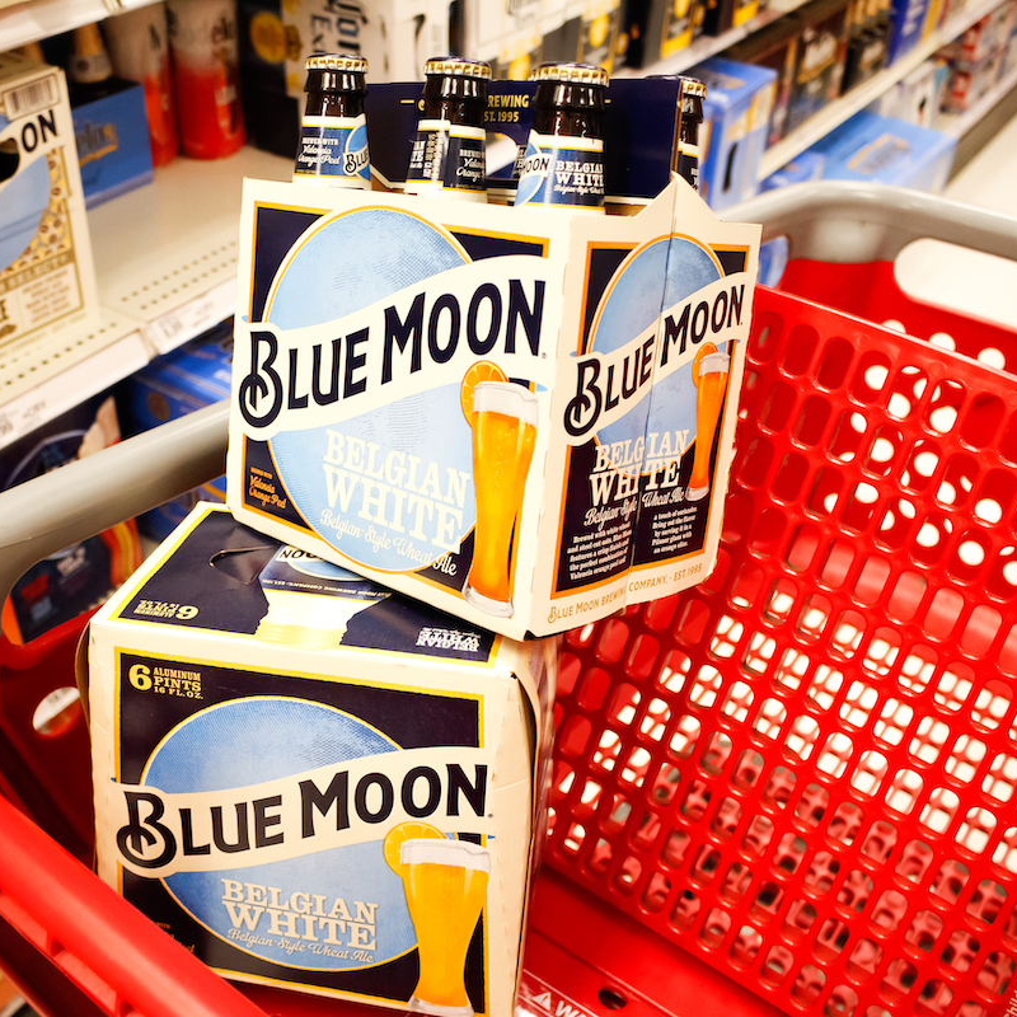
camera depth of the beer bottle located at 566,139 (centimetres)	61.2
